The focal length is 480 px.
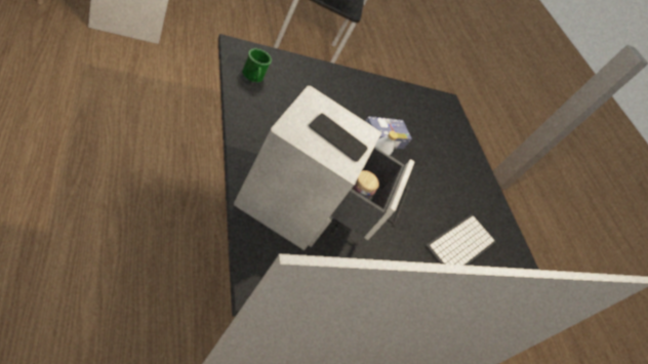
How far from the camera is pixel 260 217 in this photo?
1.36 metres

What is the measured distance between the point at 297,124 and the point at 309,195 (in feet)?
0.60

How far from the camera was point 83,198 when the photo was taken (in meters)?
2.00

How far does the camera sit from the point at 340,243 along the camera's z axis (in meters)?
1.45

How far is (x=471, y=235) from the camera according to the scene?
66.69 inches

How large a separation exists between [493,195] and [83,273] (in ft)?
5.29

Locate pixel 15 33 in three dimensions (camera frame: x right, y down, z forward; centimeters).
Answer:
(-150.9, -73.0, 237.5)

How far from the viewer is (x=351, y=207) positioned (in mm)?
1230

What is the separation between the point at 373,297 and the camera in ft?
3.71

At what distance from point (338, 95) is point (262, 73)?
0.34 metres

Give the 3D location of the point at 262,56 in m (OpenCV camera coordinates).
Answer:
(-0.219, -0.454, 1.741)

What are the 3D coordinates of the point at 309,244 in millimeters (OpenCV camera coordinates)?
(-41, 178, 1377)

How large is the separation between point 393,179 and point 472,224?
1.777 ft

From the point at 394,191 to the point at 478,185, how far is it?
0.80 metres

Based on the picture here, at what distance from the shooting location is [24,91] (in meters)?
2.19

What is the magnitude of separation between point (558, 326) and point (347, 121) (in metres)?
1.02

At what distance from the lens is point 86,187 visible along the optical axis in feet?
6.69

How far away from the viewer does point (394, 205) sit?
118.9 cm
